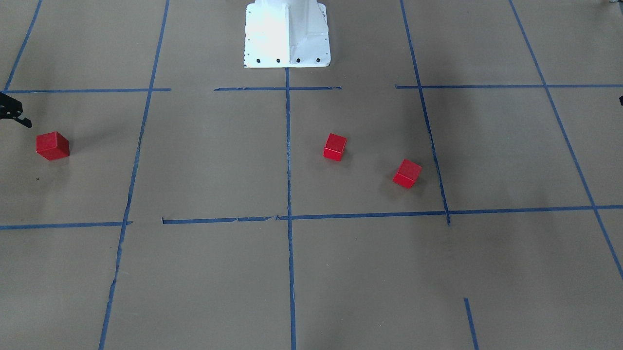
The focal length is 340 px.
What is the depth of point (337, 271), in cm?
78.3
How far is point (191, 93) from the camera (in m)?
0.970
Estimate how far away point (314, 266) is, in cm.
78.3
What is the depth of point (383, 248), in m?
0.810
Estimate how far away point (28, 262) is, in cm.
76.1
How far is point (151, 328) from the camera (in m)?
0.721
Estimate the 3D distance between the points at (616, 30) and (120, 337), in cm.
172.5
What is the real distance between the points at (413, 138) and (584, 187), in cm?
46.5
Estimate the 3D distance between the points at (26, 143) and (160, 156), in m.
0.355
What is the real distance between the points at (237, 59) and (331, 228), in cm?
59.6
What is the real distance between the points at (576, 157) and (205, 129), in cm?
103.7
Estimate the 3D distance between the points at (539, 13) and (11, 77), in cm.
170.4
